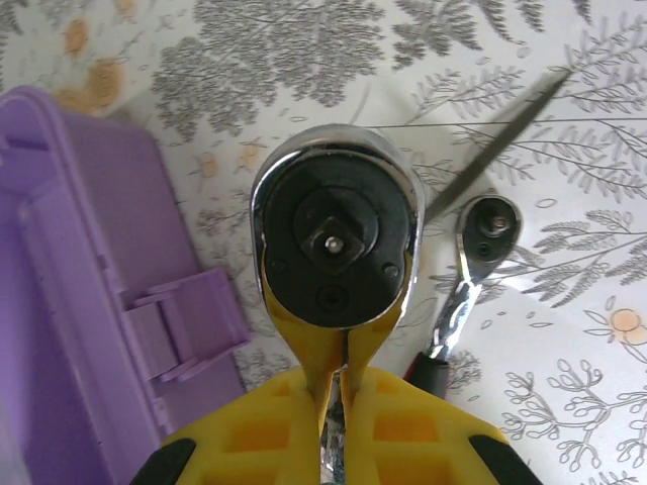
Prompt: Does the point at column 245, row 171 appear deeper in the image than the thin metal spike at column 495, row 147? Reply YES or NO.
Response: YES

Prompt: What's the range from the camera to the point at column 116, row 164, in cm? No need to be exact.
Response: Relative to the camera, the point at column 116, row 164 sits at a depth of 20 cm.

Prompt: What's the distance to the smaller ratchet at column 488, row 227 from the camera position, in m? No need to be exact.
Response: Relative to the camera, the smaller ratchet at column 488, row 227 sits at a depth of 0.17 m.

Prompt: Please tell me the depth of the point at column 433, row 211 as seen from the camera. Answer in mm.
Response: The depth of the point at column 433, row 211 is 193 mm.

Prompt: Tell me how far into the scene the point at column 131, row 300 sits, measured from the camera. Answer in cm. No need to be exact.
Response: The point at column 131, row 300 sits 18 cm from the camera.

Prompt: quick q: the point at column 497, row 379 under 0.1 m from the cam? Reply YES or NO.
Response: NO

